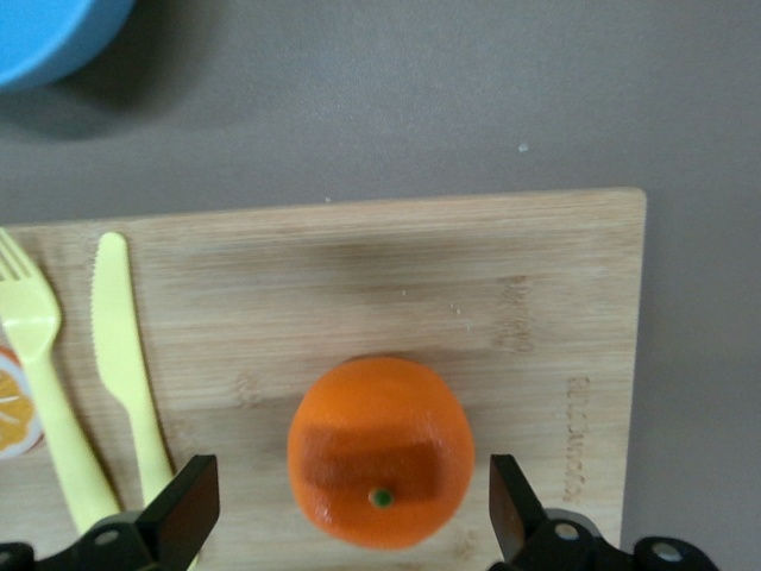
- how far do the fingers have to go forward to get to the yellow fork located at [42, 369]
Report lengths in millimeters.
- Approx. 43 millimeters.
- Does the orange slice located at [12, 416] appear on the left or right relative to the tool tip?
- Left for the orange slice located at [12, 416].
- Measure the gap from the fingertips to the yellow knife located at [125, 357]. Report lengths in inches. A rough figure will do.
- 5 inches.
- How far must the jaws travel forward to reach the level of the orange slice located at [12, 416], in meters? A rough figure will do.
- About 0.05 meters, forward only.
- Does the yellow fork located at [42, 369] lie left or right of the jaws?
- The answer is left.
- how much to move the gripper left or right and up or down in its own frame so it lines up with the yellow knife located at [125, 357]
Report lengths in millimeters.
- Shift 107 millimeters to the left and 28 millimeters up.
